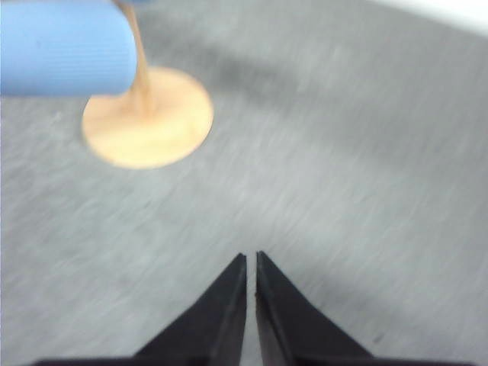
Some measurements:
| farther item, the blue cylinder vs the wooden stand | wooden stand |
